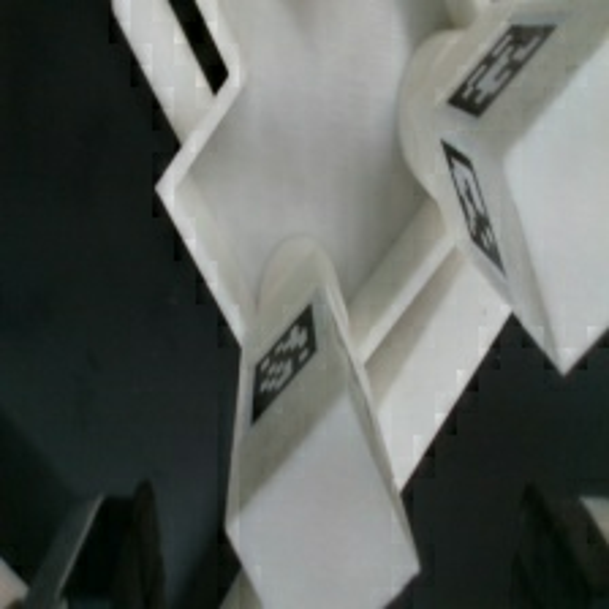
- Can you measure pixel (463, 324) to pixel (237, 262) in cm? Reply in plain English.
- About 8.4 cm apart.
- Can you measure pixel (477, 55) to pixel (207, 569) in cm? Reply in plain English.
- About 16.0 cm apart.
- Can you measure pixel (17, 515) to pixel (460, 376) in cm? Reply in plain English.
- About 18.3 cm apart.
- i need the depth for pixel (463, 324)
Use cm. Reply in plain English.
- That's 14.8 cm.
- Find out if pixel (17, 515) is farther than 30 cm from the camera
- No.
